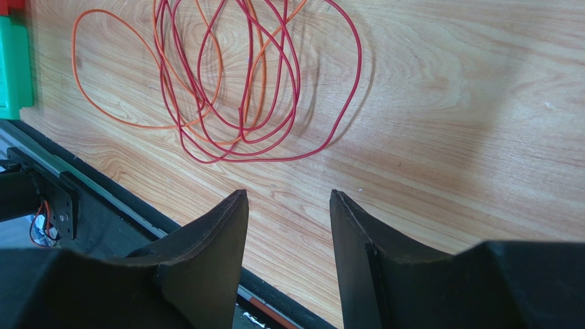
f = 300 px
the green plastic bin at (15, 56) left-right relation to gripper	left
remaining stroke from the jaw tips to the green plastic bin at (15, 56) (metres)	0.247
